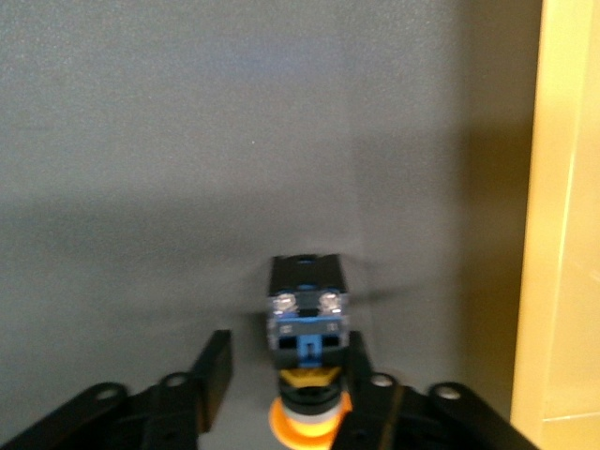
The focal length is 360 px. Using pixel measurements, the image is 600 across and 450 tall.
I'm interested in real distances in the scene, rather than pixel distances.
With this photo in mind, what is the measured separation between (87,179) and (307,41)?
0.104m

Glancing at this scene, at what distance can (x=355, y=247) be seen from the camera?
16.4 cm

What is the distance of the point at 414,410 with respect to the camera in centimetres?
10.6

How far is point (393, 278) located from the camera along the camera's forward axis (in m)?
0.170

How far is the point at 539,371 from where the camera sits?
15.1 cm

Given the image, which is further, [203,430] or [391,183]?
[391,183]

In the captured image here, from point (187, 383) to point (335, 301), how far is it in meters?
0.056

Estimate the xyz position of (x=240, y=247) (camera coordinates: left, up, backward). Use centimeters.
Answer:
(2.7, -0.9, -16.1)

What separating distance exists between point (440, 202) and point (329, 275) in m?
0.059

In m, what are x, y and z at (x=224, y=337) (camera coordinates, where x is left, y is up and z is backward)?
(0.033, -0.047, -0.154)

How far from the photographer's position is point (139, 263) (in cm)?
16.1

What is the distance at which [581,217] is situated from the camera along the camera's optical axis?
0.160 m

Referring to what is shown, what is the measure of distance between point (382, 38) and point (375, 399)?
125 mm

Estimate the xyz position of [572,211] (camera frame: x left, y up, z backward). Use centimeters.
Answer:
(-11.9, 0.7, -15.9)

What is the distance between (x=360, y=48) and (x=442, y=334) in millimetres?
138

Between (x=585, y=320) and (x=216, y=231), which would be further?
(x=585, y=320)

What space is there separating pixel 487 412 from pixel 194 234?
0.124 m

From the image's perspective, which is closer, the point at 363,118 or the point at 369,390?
the point at 369,390

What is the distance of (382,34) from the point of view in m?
0.135

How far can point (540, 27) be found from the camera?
0.109 meters

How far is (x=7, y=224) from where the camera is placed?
0.499 ft

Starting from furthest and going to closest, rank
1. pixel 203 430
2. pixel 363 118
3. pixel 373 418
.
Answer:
pixel 363 118 > pixel 203 430 > pixel 373 418

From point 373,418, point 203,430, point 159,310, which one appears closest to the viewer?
point 373,418
